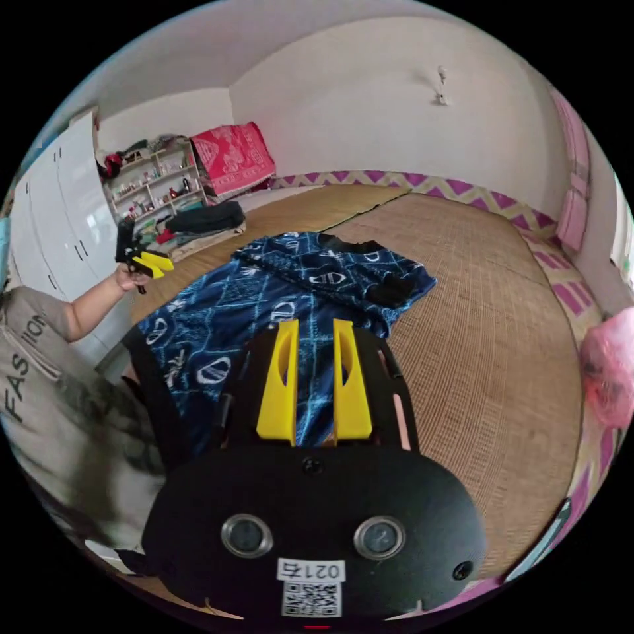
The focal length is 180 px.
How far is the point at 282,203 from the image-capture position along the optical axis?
218.9 cm

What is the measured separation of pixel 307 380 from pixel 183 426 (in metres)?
0.397

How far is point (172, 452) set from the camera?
1.140 feet

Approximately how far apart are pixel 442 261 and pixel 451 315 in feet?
1.413

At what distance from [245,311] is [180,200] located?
4.765 m

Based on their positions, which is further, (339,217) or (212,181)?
(212,181)

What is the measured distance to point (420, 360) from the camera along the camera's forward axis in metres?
0.481

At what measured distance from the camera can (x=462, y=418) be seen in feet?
1.133

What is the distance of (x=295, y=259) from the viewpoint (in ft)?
2.881

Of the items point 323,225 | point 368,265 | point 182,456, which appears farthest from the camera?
point 323,225

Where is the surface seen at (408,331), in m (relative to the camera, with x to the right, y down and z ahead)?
(0.292, 0.028, 0.558)

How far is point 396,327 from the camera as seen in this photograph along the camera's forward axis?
57.6 centimetres

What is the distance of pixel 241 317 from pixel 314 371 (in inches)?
13.98

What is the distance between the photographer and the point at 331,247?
3.268 ft

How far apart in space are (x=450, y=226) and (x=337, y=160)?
2786 mm

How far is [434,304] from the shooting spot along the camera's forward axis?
622mm

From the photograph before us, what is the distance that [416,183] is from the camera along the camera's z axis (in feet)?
7.152

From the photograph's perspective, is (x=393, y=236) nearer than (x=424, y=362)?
No

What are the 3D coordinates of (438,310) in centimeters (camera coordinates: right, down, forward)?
(44.6, -4.8, 60.0)

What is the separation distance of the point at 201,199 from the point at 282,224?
3916 millimetres

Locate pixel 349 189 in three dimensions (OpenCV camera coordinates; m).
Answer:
(0.486, -2.058, 2.406)

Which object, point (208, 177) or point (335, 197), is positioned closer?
point (335, 197)

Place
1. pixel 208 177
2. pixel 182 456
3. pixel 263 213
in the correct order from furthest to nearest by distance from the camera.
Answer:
pixel 208 177
pixel 263 213
pixel 182 456
